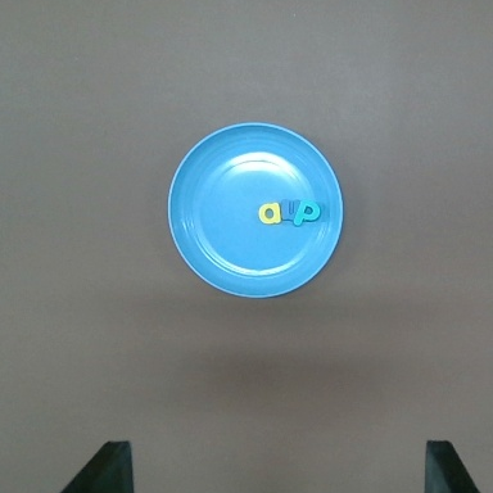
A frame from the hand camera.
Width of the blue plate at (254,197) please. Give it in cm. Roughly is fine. 20 centimeters
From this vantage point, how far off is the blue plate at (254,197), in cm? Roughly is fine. 58 centimeters
